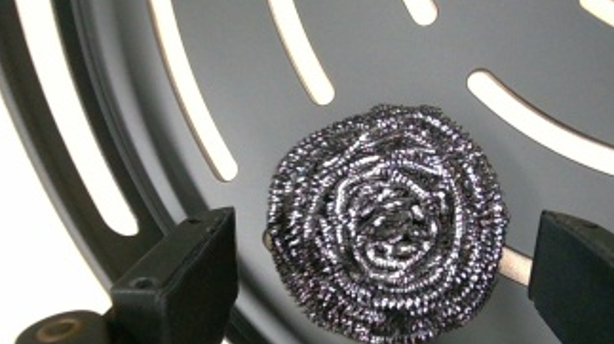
Query: Looking at the picture, what's the actual width of the round steel-wool scourer? In cm, please. Answer in JSON.
Result: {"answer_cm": 5.6}
